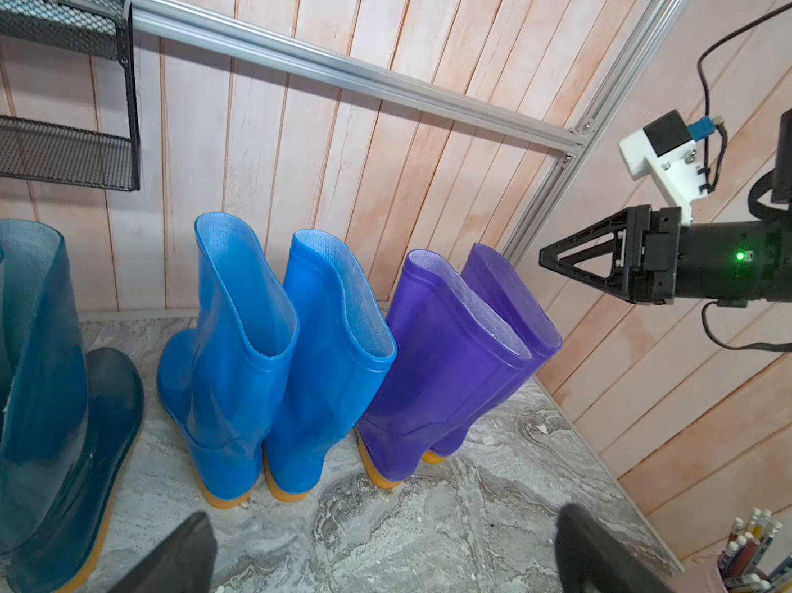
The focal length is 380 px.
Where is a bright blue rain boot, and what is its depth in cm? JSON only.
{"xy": [224, 363], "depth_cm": 29.5}
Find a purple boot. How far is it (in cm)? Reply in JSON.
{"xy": [460, 358], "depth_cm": 36.9}
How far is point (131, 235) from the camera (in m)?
0.52
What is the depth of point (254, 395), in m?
0.28
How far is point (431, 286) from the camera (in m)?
0.39
